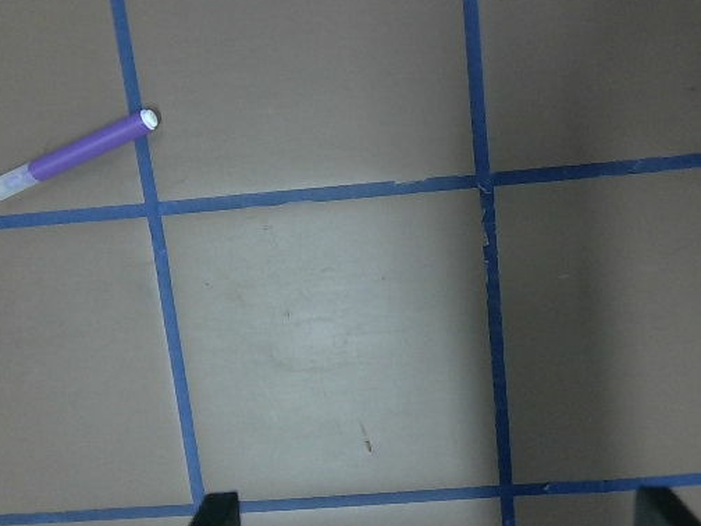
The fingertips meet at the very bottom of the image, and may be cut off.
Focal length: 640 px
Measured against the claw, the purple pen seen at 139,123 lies left.
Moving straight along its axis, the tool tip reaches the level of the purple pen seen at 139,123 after 299 mm.
